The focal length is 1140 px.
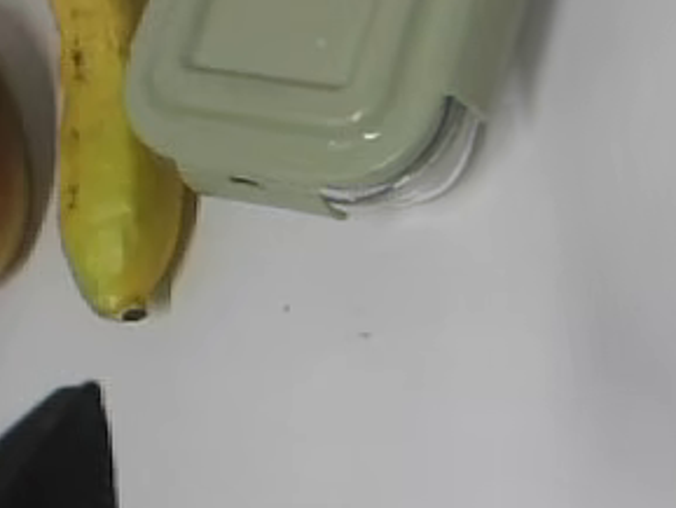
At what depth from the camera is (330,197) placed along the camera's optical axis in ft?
0.979

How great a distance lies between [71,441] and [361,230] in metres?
0.245

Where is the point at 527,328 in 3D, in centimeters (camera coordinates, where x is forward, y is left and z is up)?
(31.8, -5.3, -2.1)

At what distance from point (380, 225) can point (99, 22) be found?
109 mm

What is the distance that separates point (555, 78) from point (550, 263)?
57mm

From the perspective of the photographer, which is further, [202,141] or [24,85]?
[24,85]

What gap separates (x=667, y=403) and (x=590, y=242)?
5.0 centimetres

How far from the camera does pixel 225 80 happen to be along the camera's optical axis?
30.7cm

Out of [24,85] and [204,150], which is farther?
[24,85]

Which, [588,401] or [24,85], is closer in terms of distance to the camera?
[588,401]

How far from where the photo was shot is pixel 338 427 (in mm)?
335

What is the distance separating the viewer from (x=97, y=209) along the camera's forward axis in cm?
34.9

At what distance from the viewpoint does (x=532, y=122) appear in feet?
1.097

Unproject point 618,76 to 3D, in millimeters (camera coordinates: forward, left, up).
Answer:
(327, -81, 52)

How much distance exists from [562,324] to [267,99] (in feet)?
0.332

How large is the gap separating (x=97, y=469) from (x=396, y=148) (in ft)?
0.584

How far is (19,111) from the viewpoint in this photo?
41.6cm

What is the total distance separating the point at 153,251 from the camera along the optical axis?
1.158 ft

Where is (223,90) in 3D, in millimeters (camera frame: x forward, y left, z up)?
(307, 30, 44)

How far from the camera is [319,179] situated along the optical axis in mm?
291

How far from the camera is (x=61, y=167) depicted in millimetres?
361
